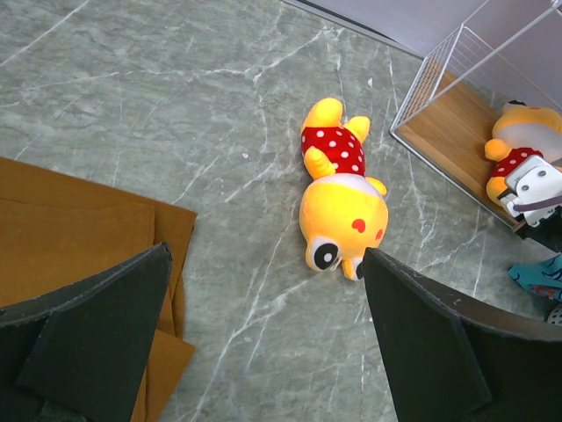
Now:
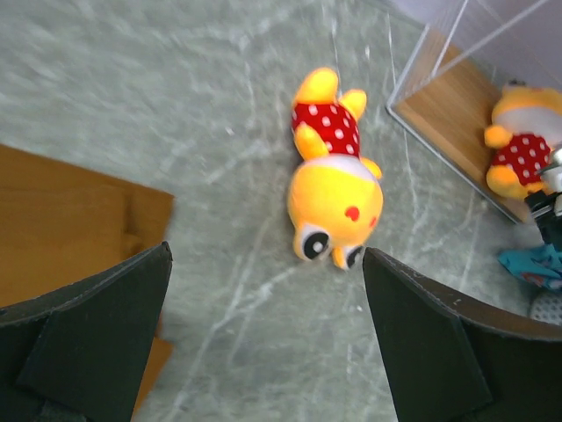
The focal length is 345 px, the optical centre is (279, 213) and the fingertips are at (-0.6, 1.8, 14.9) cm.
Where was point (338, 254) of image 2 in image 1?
[348, 266]
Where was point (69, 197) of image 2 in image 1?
[106, 213]
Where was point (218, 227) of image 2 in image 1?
[236, 242]
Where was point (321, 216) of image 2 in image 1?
[330, 229]
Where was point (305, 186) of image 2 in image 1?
[314, 202]
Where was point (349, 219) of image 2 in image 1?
[356, 231]
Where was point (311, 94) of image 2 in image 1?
[318, 120]
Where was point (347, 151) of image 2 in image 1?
[352, 170]
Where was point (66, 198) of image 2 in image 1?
[104, 214]
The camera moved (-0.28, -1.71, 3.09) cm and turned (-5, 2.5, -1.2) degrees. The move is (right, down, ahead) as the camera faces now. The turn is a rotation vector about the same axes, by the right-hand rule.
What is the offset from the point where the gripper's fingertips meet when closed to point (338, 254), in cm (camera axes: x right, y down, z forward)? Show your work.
Same point in image 1: (348, 266)
Lens distortion: small
With the camera's turn undone = (348, 266) rotated by (5, -2.5, 1.2) degrees = (331, 236)
Shift in y = 236 - 254 = -18 px
Pixels from centre = 236 - 213 = 23 px
Depth = (focal length · move down - pixels from centre · move ahead) / shift = (345 · (-1.71) - 23 · 3.09) / (-18) = (-589.95 - 71.07) / (-18) = -661.02 / (-18) = 36.7 cm
Right of the camera = (x - centre x) · depth / focal length = (338 - 279) · 36.7 / 345 = 6.3 cm
Down from the camera = (y - centre y) · depth / focal length = (254 - 213) · 36.7 / 345 = 4.4 cm
Offset = (right, down, depth) - fingertips = (6.3, 4.4, 36.7) - (-0.6, 1.8, 14.9) = (6.9, 2.6, 21.8) cm
If I closed now, would that point be between the fingertips? no
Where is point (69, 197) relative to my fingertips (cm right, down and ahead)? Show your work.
Same point in image 1: (106, 213)
Lens distortion: small
With the camera's turn undone = (106, 213) rotated by (5, -2.5, 1.2) degrees = (86, 179)
Shift in y = 179 - 197 = -18 px
Pixels from centre = 179 - 213 = -34 px
Depth = (focal length · move down - pixels from centre · move ahead) / shift = (345 · (-1.71) - (-34) · 3.09) / (-18) = (-589.95 - (-105.06)) / (-18) = -484.89 / (-18) = 26.9 cm
Right of the camera ≈ -16.6 cm
Down from the camera ≈ -1.3 cm
Offset = (right, down, depth) - fingertips = (-16.6, -1.3, 26.9) - (-0.6, 1.8, 14.9) = (-16.0, -3.1, 12.0) cm
If I closed now, would that point be between the fingertips? no
